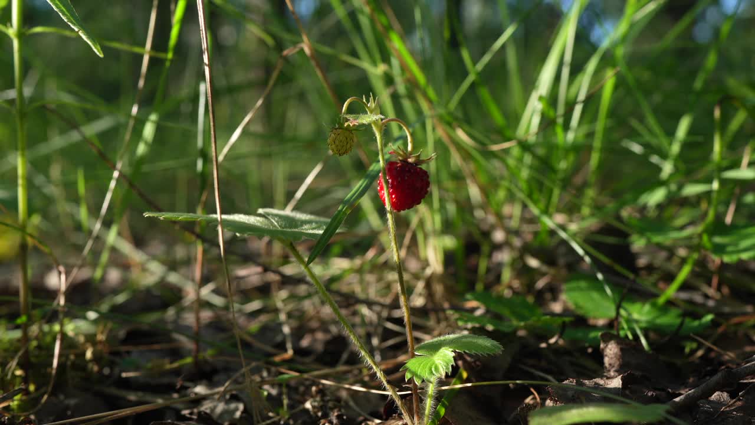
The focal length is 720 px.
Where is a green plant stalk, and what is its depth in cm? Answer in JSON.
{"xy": [708, 215], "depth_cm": 24.9}
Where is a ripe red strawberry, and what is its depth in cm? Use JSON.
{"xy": [404, 185], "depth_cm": 19.2}
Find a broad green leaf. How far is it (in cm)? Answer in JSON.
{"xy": [256, 225], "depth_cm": 18.2}
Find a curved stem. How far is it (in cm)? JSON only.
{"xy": [397, 258], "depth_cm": 18.1}
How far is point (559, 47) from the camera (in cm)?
28.6
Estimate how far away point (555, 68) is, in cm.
29.0
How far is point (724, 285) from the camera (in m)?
0.276
